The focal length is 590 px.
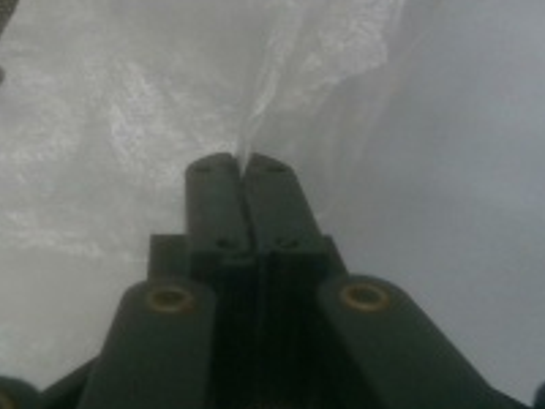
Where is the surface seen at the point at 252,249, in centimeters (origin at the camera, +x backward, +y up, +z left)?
(-8.5, -0.6, 0.3)

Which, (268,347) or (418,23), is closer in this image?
(268,347)

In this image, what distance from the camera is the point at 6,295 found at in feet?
0.45

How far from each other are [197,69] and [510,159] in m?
0.08

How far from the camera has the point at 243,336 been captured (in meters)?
0.08

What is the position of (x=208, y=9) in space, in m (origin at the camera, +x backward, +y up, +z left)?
(-0.160, 0.054, 0.018)

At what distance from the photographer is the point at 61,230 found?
0.477ft

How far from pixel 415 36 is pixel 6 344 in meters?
0.12

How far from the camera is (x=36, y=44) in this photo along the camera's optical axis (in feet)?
0.52

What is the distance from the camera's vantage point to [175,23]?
6.29 inches

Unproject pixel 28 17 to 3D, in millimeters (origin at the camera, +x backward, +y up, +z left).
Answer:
(-158, 54, 70)

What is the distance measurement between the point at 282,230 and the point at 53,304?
2.87 inches

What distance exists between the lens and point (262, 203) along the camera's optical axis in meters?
0.10

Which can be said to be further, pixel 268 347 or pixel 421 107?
pixel 421 107

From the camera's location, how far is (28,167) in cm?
15.1

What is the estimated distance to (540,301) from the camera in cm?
14.5

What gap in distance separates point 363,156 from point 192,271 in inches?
3.01

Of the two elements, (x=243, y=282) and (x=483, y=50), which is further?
(x=483, y=50)

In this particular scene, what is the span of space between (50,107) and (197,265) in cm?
9.5

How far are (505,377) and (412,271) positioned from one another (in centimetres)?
2.9

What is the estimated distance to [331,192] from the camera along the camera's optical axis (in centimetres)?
14.9
